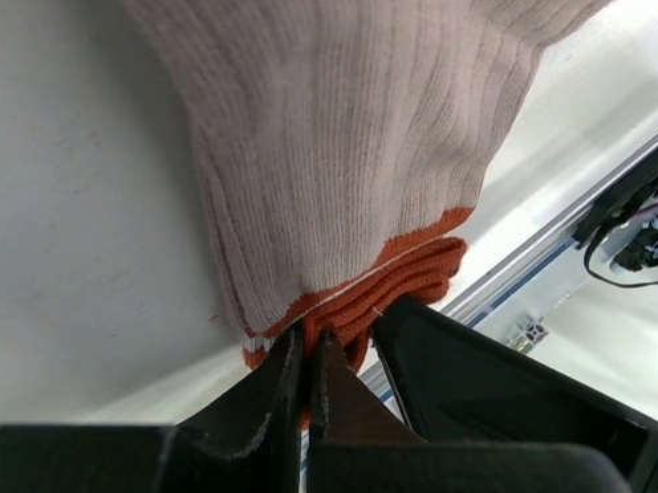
depth of pixel (606, 330)
Use centimeters. -> 115
depth of pixel (56, 171)
Use centimeters. -> 7
depth of pixel (97, 241)
Use centimeters. -> 8
